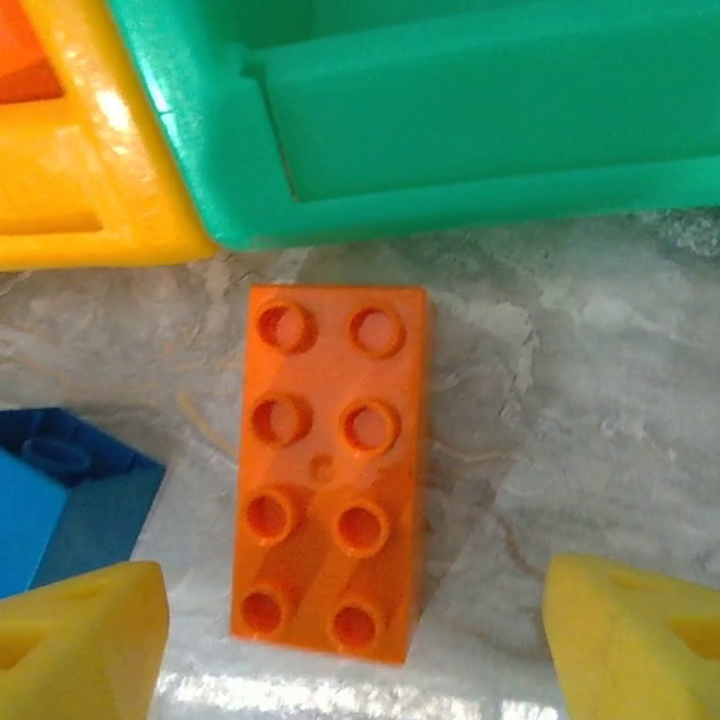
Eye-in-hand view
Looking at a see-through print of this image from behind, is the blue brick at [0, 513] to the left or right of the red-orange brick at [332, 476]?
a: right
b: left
a
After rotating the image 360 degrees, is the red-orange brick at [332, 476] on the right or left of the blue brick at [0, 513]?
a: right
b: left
a
